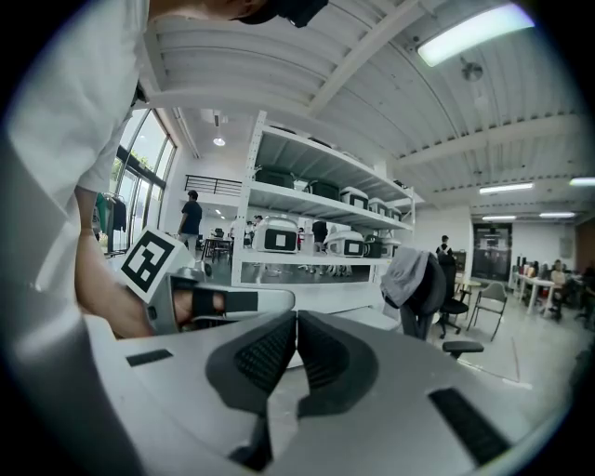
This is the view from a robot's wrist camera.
- the point at column 419, row 235 depth (from camera) (metres): 3.85
- est. distance the point at column 200, row 309 to the point at column 319, row 157 (metres): 1.24
- the point at column 342, row 302 depth value (metres): 1.15
